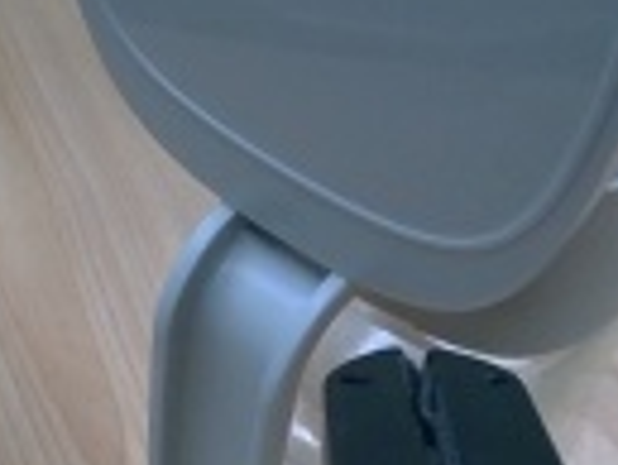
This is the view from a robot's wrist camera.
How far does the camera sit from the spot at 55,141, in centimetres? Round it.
~29cm.
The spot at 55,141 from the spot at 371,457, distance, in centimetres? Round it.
~22cm.
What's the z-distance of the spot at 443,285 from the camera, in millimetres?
~110mm.
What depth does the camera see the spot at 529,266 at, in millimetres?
~112mm.
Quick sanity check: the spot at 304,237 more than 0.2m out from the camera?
No.
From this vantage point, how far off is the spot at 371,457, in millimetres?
~88mm.
